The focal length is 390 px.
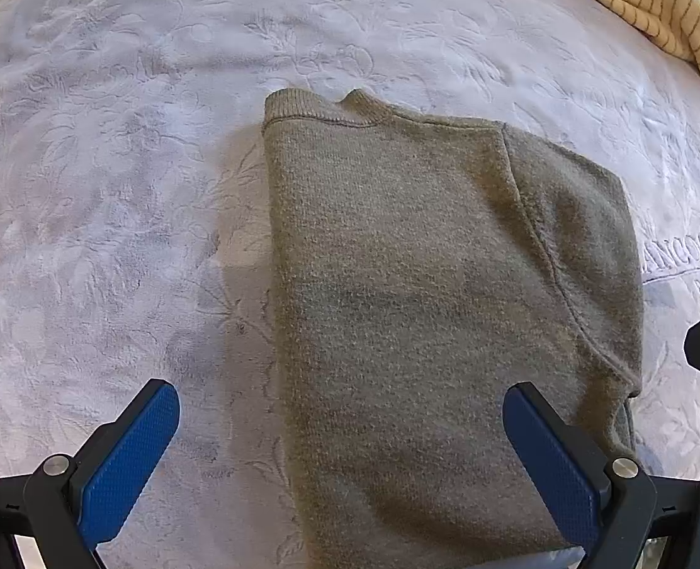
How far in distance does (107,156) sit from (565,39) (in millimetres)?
435

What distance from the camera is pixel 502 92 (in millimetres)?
277

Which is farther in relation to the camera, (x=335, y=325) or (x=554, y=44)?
(x=554, y=44)

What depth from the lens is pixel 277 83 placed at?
0.270 m

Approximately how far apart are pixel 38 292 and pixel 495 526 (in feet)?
1.105

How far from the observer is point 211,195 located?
0.828 feet

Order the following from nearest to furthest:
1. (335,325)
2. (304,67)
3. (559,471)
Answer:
(559,471)
(335,325)
(304,67)

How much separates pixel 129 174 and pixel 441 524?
30.6 cm

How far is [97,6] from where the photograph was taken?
252 millimetres

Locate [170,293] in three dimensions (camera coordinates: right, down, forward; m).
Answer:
(-0.118, 0.007, 0.236)

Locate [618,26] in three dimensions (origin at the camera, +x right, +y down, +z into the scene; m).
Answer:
(0.318, -0.291, 0.291)

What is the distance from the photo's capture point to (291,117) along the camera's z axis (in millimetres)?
226

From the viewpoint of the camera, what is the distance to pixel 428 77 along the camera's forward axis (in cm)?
27.4

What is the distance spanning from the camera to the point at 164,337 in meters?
0.229

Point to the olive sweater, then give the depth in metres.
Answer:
(434, 318), 0.203 metres

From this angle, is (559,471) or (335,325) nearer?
(559,471)

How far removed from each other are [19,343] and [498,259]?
13.34 inches

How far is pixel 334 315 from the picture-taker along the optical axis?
0.198 meters

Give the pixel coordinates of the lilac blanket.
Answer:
[52,195]
